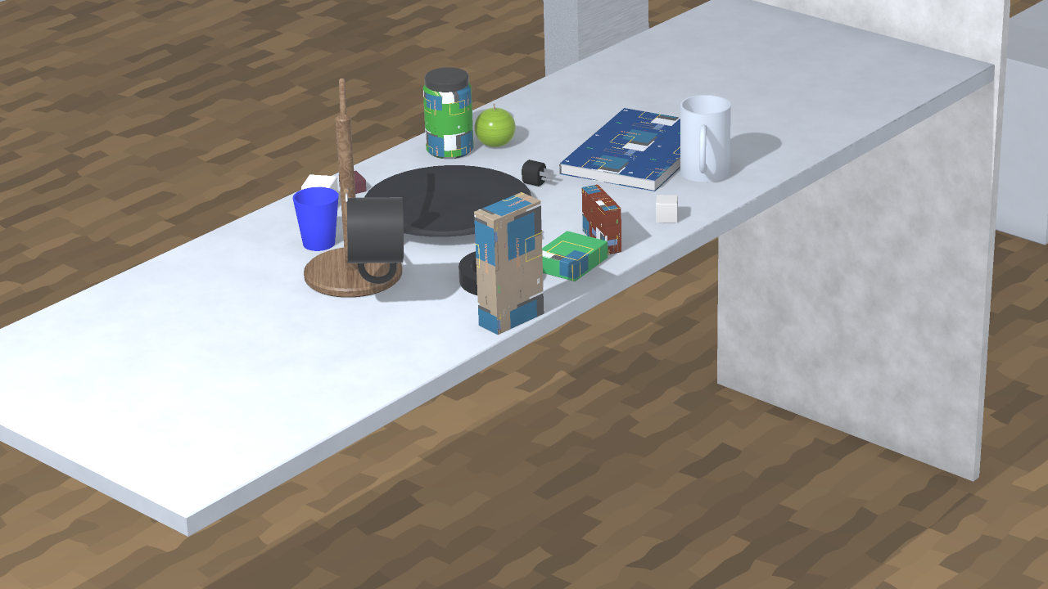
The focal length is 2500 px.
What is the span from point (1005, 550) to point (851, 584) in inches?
11.53

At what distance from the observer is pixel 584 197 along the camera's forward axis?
11.867 ft

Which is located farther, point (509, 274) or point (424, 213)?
point (424, 213)

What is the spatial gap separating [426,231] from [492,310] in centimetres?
32.0

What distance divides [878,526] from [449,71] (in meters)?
1.192

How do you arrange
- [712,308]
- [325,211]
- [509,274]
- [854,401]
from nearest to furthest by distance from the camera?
[509,274] → [325,211] → [854,401] → [712,308]

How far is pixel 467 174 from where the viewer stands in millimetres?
3804

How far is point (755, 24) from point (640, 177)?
705mm

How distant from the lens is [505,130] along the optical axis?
12.785ft

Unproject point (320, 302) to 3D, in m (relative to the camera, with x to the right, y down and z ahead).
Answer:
(-0.283, 0.011, 3.473)

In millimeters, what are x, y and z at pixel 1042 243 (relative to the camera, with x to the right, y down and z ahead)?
(1119, -110, 5387)

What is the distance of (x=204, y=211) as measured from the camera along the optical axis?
5661mm

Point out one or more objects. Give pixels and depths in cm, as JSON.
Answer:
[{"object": "plug", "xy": [535, 173], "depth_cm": 377.5}, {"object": "block", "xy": [666, 209], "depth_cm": 365.8}]

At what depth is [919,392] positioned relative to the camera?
14.929ft

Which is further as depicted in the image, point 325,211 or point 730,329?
point 730,329

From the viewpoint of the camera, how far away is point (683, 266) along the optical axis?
5349mm

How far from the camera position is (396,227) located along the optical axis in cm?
335.5

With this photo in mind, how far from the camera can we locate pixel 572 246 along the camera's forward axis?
354.5cm
